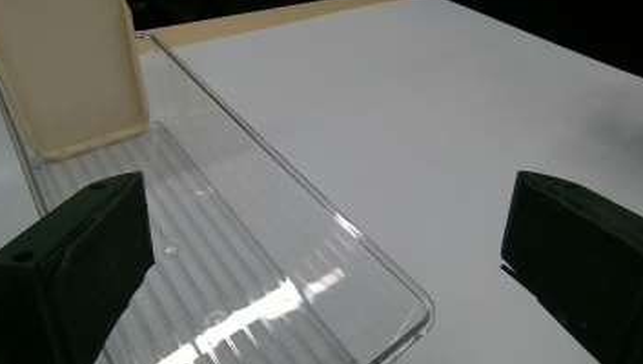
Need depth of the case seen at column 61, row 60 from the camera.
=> Around 23.6 cm
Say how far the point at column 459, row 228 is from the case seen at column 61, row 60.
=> Around 28.0 cm
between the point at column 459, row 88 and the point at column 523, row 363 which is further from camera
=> The point at column 459, row 88
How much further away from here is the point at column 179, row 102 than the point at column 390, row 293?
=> Around 10.9 cm
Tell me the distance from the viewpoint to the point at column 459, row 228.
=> Around 27.6 cm
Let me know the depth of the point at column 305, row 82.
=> Around 39.6 cm
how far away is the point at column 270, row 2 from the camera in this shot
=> Around 115.0 cm
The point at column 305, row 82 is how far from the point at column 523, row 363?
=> Around 29.6 cm
